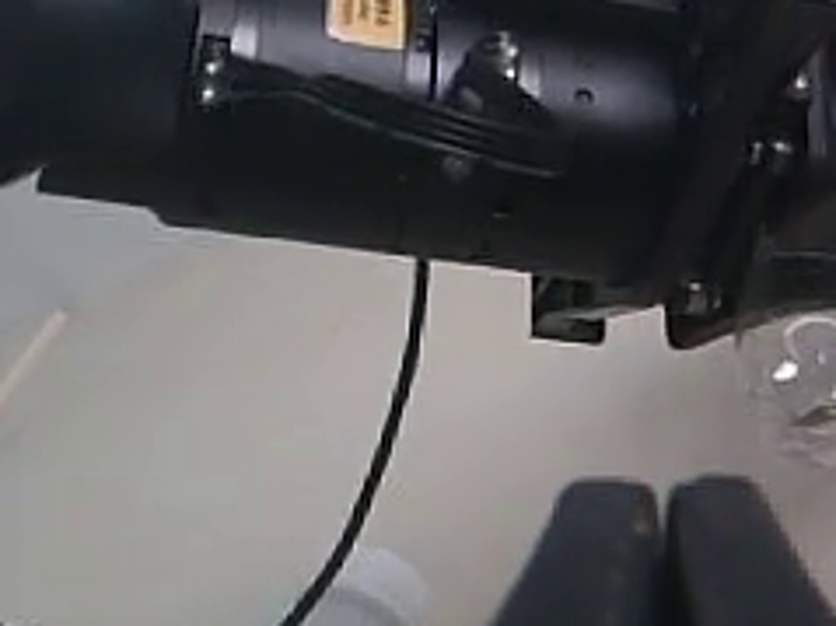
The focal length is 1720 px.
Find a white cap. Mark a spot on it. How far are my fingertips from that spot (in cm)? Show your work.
Where the fingertips would meet: pixel (643, 586), depth ≈ 12.0 cm
White cap: pixel (383, 578), depth ≈ 53.7 cm
Forward = object depth - fingertip depth = 53.7 - 12.0 = 41.7 cm
Right of the fingertips ≈ -8.3 cm
Down from the fingertips ≈ 10.8 cm
Distance = √(forward² + right² + down²) = √(41.7² + (-8.3)² + 10.8²) = 43.9 cm
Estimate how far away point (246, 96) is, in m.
0.31
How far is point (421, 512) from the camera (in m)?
0.64
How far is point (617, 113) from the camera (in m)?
0.33
